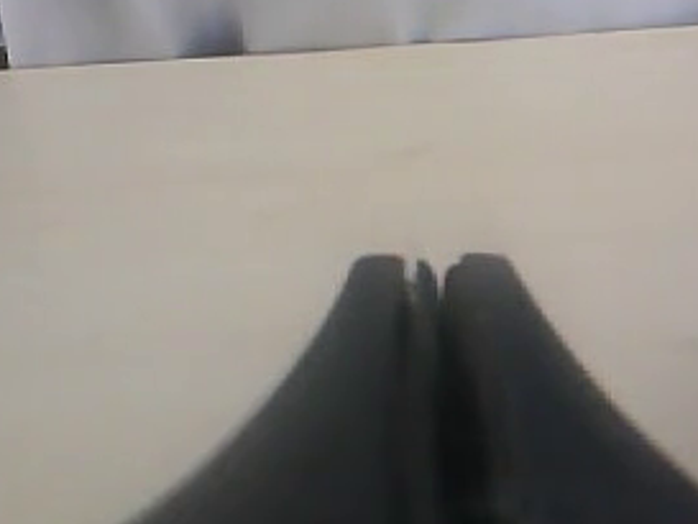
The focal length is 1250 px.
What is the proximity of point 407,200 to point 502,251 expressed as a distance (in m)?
0.060

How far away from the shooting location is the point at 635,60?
65.4cm

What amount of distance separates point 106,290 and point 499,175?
0.178 meters

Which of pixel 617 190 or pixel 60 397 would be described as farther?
pixel 617 190

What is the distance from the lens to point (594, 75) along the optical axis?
641mm

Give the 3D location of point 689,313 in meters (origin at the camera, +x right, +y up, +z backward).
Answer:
(0.127, -0.019, -0.471)

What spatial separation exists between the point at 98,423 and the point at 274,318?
77mm

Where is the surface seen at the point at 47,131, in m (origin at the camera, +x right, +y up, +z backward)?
(-0.152, 0.067, -0.650)

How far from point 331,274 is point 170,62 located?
240 millimetres

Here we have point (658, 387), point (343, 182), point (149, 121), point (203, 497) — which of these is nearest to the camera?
point (203, 497)

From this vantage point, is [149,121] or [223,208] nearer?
[223,208]

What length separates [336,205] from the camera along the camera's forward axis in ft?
1.836

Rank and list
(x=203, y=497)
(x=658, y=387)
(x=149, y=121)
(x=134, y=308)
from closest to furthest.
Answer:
(x=203, y=497) → (x=658, y=387) → (x=134, y=308) → (x=149, y=121)

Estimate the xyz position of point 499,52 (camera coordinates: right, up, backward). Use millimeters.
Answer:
(82, 113, -676)

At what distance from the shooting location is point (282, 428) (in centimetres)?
8.5

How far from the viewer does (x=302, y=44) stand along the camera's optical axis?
69.8 centimetres

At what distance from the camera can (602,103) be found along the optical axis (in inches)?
24.27

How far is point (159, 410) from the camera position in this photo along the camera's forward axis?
0.459 m

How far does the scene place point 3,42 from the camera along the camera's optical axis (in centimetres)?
76.6

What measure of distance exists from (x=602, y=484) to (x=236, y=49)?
641 millimetres

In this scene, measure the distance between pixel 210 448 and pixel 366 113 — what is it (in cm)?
24.0

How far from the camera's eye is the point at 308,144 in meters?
0.612

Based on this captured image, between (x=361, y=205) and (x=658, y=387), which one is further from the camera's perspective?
(x=361, y=205)
